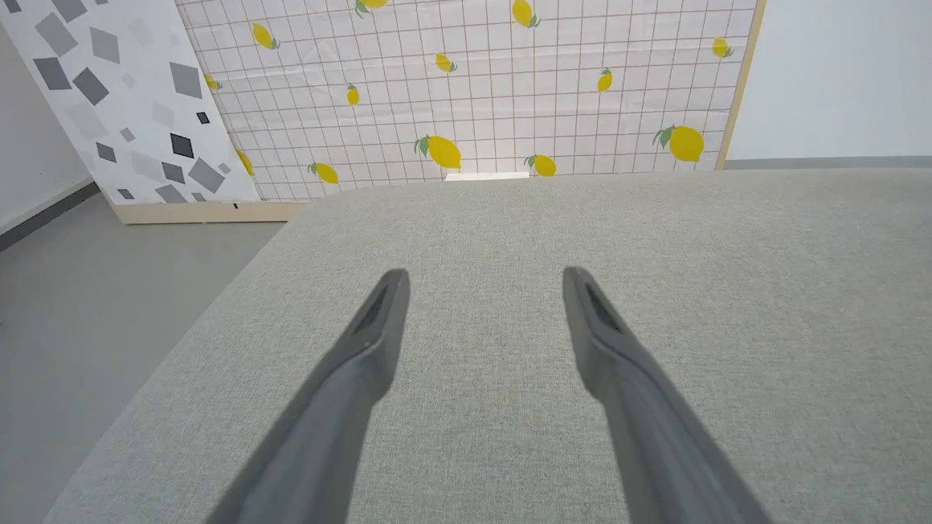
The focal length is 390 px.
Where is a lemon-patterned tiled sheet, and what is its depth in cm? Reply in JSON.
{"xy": [397, 80], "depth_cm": 91.0}
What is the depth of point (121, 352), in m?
0.84
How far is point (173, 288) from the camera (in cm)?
100.7
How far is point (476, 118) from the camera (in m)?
0.94
